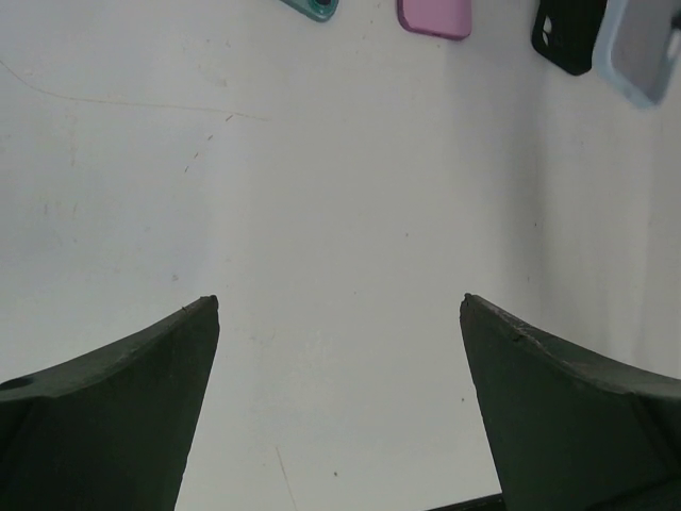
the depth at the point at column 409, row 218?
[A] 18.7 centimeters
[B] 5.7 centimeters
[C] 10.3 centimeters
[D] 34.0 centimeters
[D]
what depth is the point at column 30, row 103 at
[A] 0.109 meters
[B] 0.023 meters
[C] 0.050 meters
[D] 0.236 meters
[D]
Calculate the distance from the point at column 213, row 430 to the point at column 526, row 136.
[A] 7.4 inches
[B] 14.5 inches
[B]
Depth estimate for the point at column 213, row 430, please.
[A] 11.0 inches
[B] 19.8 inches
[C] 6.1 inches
[A]
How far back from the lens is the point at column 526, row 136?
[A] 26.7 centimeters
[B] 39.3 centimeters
[B]
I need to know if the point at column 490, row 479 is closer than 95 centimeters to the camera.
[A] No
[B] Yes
[B]
